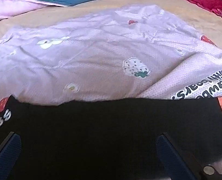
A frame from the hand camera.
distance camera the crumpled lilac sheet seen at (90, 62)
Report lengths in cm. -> About 39.0 cm
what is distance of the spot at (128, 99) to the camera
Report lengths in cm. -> About 29.4 cm
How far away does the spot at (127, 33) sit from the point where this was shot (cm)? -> About 48.1 cm
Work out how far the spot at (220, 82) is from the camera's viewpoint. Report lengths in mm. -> About 312 mm
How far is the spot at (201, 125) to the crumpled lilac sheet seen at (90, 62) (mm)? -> About 278 mm
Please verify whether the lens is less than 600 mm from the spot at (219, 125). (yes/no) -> Yes
